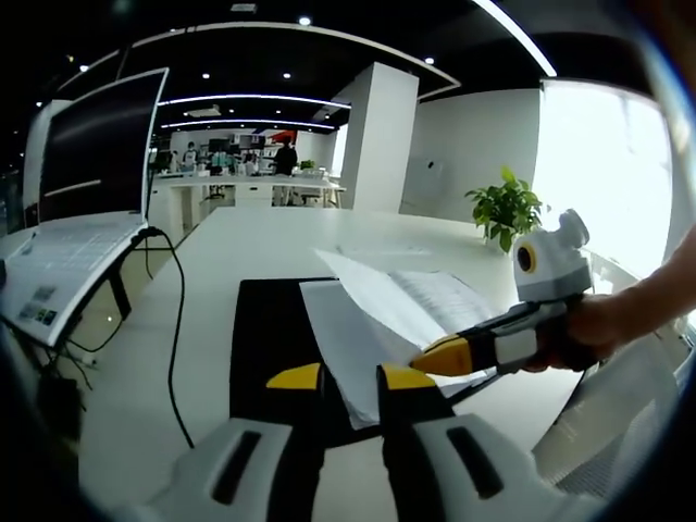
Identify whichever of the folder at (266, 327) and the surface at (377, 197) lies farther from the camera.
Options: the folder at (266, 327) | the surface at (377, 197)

the surface at (377, 197)

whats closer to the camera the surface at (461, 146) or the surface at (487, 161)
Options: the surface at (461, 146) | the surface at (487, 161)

the surface at (487, 161)

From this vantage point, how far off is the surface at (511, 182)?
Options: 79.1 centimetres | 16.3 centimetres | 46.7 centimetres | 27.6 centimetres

79.1 centimetres

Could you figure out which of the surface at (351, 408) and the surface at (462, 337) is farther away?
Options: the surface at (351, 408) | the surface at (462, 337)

the surface at (351, 408)

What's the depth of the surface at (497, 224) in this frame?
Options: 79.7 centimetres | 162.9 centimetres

79.7 centimetres

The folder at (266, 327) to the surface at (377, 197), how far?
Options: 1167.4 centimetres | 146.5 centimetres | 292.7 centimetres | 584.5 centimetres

292.7 centimetres

